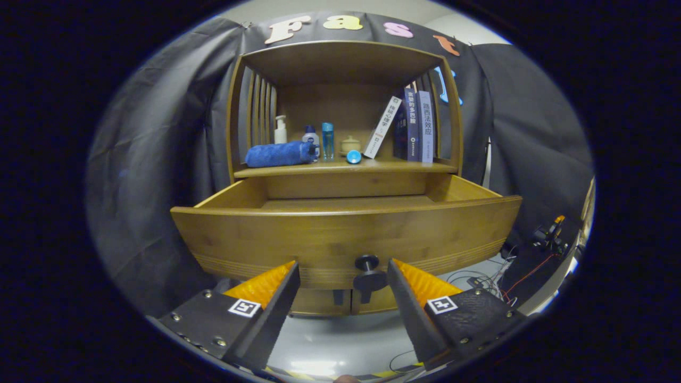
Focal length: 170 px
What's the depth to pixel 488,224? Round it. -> 18cm
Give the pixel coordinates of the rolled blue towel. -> 280,154
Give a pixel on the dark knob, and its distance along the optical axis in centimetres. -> 368,276, 15cm
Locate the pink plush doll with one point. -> not in the image
